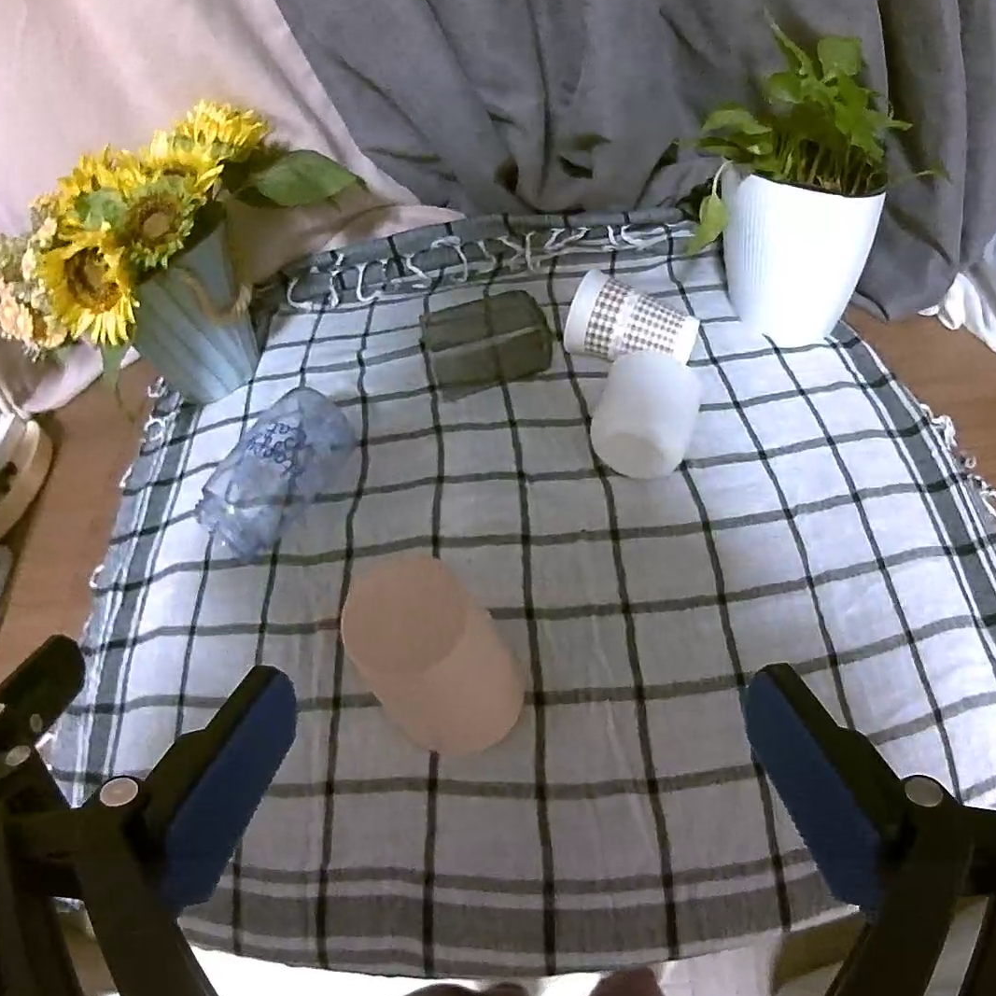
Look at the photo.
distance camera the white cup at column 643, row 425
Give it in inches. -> The depth of the white cup at column 643, row 425 is 13.6 in.
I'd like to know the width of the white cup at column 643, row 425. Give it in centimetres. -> The white cup at column 643, row 425 has a width of 6.3 cm.
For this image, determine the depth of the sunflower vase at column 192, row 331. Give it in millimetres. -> From where the picture was taken, the sunflower vase at column 192, row 331 is about 434 mm away.
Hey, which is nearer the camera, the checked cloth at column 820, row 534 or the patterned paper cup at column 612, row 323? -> Comparing the checked cloth at column 820, row 534 and the patterned paper cup at column 612, row 323, the smaller distance from the camera belongs to the checked cloth.
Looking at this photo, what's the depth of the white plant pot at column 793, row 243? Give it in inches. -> From the viewpoint of this photo, the white plant pot at column 793, row 243 is 14.5 in away.
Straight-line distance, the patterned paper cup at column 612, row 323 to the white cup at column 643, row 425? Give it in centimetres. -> The white cup at column 643, row 425 lies at a distance from the patterned paper cup at column 612, row 323 of about 11.1 cm.
